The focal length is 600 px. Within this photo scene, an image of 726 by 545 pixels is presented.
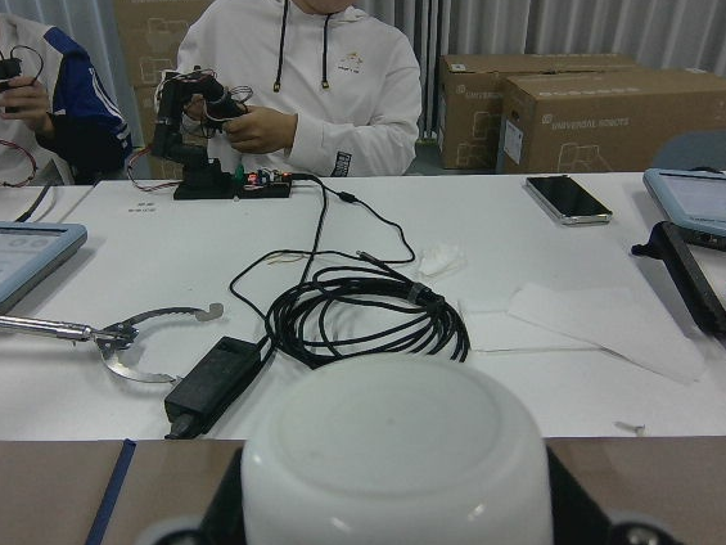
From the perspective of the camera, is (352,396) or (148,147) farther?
(148,147)

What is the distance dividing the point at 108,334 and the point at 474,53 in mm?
2847

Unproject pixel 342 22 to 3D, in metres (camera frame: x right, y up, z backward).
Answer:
(-0.045, 0.546, -1.294)

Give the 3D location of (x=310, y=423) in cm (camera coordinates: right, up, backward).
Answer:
(-1.0, -2.9, -11.5)

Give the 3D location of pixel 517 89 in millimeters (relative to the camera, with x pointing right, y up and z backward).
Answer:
(658, 783, -2557)

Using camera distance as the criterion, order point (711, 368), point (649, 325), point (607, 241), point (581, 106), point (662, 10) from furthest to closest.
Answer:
1. point (662, 10)
2. point (581, 106)
3. point (607, 241)
4. point (649, 325)
5. point (711, 368)

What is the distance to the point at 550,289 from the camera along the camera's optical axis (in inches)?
29.86

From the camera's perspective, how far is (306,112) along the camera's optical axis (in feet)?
4.15

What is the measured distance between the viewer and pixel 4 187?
106.4 centimetres

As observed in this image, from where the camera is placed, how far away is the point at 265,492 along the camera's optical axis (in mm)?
105

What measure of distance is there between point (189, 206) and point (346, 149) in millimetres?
366

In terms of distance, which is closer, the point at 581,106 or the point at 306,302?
the point at 306,302

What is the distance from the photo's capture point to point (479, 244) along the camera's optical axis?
860 millimetres

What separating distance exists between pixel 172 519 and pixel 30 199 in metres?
0.81

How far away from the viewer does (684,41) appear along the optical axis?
3.10 m

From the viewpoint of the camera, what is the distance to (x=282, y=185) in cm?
101.7

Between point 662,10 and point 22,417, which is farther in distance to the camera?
point 662,10

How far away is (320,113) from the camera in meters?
1.27

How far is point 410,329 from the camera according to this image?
68.9 cm

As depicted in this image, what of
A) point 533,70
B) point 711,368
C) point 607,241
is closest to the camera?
point 711,368

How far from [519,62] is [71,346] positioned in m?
2.73

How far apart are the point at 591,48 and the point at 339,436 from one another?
3438 mm

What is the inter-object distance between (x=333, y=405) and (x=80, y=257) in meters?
0.83
